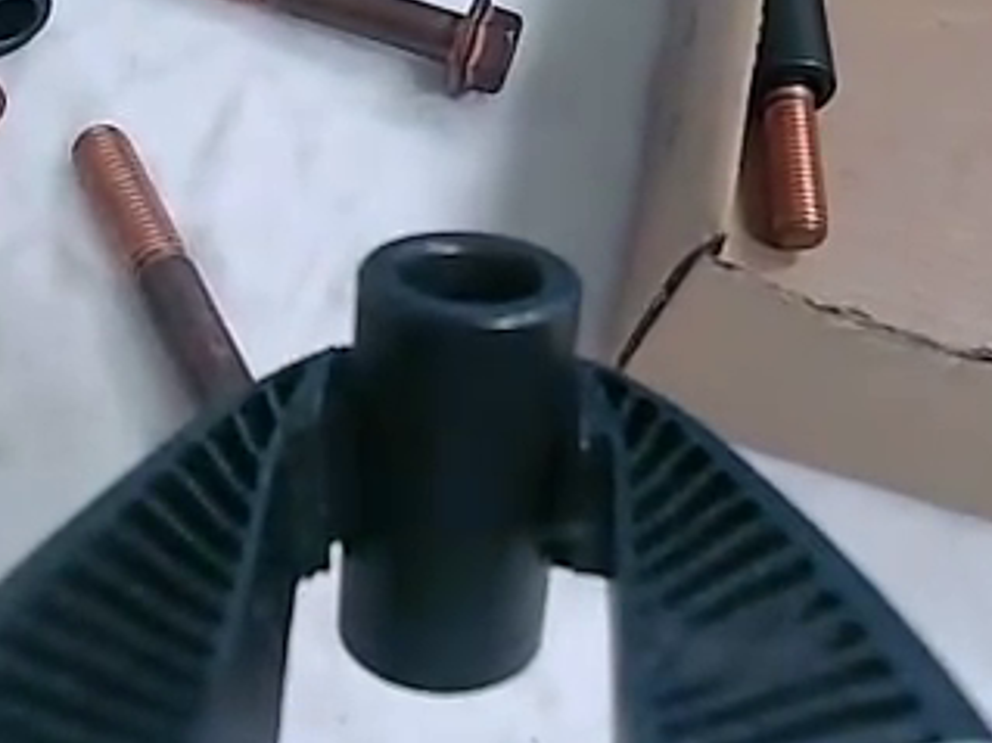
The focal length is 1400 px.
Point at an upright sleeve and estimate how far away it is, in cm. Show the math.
Location: (461, 508)
Endpoints: (431, 691), (484, 234)
Size in pixels = √((484 − 431)² + (691 − 234)²) = 460 px
Real size ≈ 4.2 cm
Depth = focal length × real size ÷ size in pixels = 1400 × 4.2 ÷ 460 = 12.8 cm
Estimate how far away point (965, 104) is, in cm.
28.6
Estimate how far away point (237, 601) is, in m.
0.10
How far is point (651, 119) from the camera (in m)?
0.26
